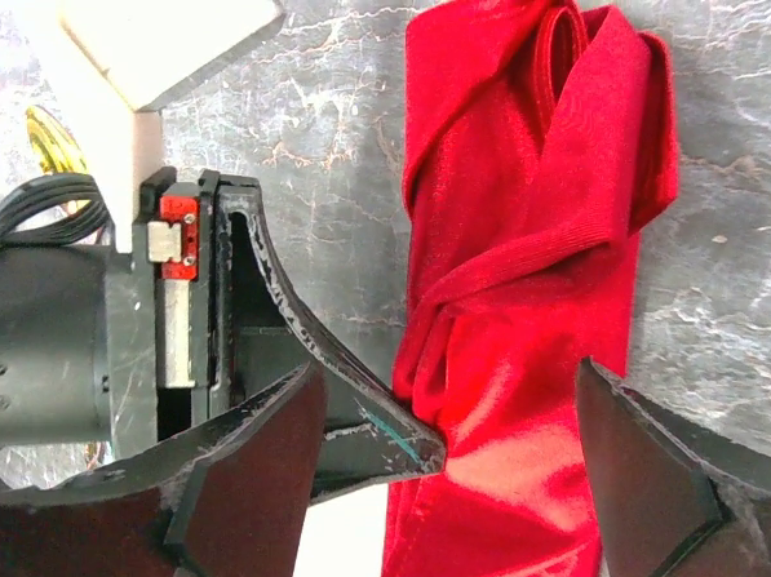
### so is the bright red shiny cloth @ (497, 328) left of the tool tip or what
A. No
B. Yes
A

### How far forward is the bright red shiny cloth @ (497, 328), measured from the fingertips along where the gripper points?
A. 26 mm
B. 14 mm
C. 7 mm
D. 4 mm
A

